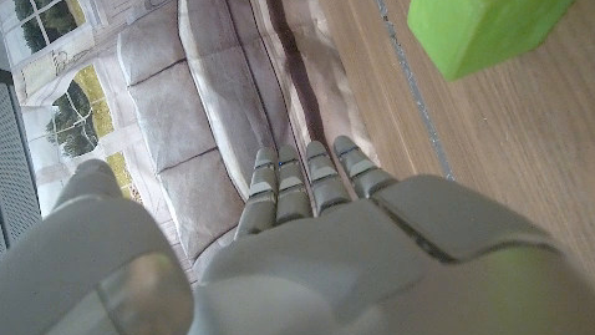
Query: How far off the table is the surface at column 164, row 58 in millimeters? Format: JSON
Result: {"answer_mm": 357}
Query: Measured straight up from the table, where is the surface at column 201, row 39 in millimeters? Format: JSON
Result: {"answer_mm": 269}
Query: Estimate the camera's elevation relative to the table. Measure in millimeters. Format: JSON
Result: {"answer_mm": 158}
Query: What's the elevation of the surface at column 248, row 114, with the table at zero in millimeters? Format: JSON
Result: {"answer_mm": 226}
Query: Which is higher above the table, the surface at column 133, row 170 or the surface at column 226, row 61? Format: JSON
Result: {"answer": "surface at column 133, row 170"}
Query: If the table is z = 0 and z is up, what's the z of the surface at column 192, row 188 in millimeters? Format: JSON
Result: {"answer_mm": 390}
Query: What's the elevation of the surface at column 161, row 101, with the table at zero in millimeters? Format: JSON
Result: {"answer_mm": 397}
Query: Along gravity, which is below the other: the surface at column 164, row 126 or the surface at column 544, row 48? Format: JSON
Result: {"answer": "surface at column 544, row 48"}
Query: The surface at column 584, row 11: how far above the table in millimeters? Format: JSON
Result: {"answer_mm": 0}
